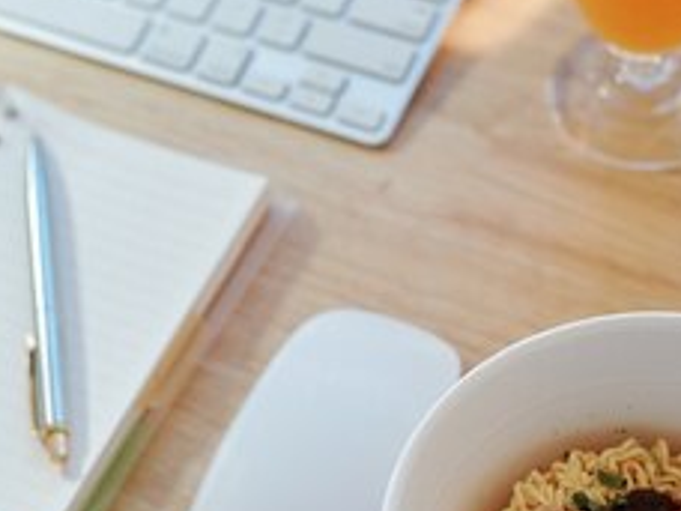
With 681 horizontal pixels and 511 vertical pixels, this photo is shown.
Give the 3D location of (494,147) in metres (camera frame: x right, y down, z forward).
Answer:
(0.07, -0.05, 0.80)

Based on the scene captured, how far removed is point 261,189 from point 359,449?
0.13 meters

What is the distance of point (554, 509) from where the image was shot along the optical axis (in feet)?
2.02

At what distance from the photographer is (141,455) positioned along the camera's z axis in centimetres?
72

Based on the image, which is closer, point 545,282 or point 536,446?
point 536,446

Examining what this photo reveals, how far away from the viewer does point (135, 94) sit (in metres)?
0.84

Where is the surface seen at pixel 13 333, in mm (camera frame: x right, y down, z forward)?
(-140, 33, 744)

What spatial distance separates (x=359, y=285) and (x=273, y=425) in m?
0.09

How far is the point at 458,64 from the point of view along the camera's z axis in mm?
831

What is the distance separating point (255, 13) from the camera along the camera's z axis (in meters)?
0.85

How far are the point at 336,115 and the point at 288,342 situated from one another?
0.13 metres

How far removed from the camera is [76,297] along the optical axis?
749 millimetres

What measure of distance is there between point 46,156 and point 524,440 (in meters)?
0.29

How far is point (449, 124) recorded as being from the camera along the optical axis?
0.81m

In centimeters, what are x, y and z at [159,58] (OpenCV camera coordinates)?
(-9, -10, 85)

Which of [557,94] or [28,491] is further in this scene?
[557,94]

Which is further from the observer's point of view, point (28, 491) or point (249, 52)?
point (249, 52)

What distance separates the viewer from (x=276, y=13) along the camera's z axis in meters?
0.85

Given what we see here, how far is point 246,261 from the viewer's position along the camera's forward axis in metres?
0.77

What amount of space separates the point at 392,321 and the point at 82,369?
5.2 inches

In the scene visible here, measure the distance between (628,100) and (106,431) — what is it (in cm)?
28
